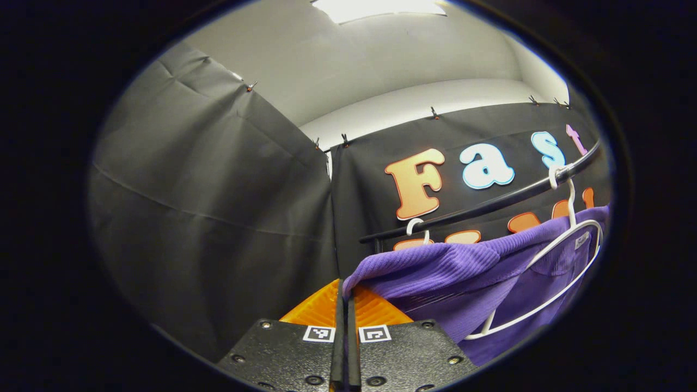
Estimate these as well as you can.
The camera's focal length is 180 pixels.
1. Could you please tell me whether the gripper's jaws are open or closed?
The gripper's jaws appear to be closed together.
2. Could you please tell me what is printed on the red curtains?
The curtains are actually black rather than red, and the colorful letters in front of them look like separate cutouts.
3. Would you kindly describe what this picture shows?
A gripper with orange fingers is at the edge of a purple garment near white hangers and a dark rail, with black curtains and colorful letters in the background.
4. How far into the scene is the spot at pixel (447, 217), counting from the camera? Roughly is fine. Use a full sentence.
The spot at pixel (447, 217) lies at roughly 228 mm from the camera.
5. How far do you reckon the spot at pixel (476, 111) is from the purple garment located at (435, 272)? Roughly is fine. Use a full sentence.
A string stretched from the spot at pixel (476, 111) to the purple garment located at (435, 272) would measure 1037 mm.
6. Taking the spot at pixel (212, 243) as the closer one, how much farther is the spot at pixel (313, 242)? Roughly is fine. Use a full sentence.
The front-to-back separation from the spot at pixel (212, 243) back to the spot at pixel (313, 242) is 375 mm.
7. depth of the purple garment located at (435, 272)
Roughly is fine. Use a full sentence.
Seen from the camera, the purple garment located at (435, 272) lies at a depth of 112 mm.
